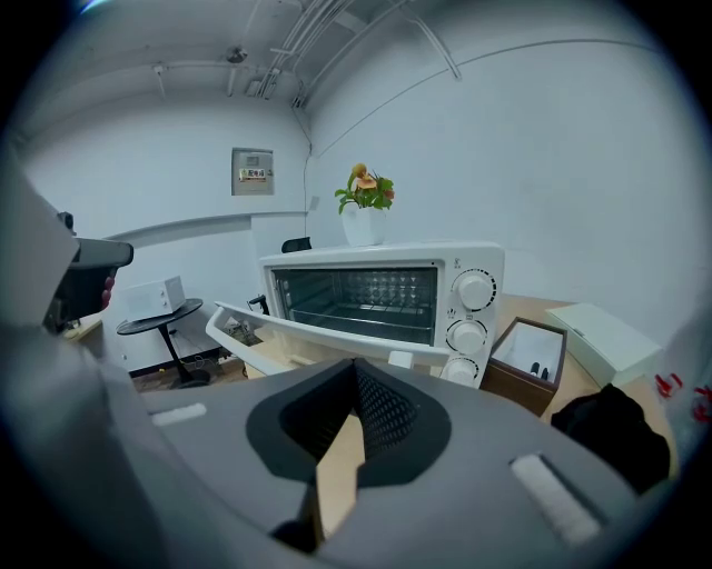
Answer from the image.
Q1. For this image, determine the depth of pixel (348,238).
A. 69 centimetres
B. 7 centimetres
C. 32 centimetres
D. 15 centimetres
A1. C

Q2. For this image, determine the depth of pixel (315,140).
A. 116 centimetres
B. 166 centimetres
A2. B

Q3. For this image, determine the depth of pixel (436,210).
A. 90 centimetres
B. 56 centimetres
A3. A

Q4. For this image, determine the depth of pixel (208,286).
A. 63 centimetres
B. 140 centimetres
C. 210 centimetres
D. 94 centimetres
A4. B

Q5. For this image, determine the depth of pixel (290,153).
A. 23 centimetres
B. 86 centimetres
C. 164 centimetres
D. 45 centimetres
A5. C

